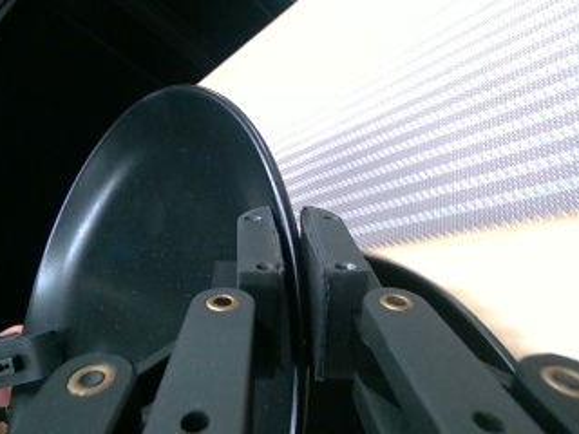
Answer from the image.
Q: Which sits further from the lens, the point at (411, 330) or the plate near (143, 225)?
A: It's the plate near (143, 225).
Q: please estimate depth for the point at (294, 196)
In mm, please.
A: 294 millimeters.
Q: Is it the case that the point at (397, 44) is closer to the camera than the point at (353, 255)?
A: No.
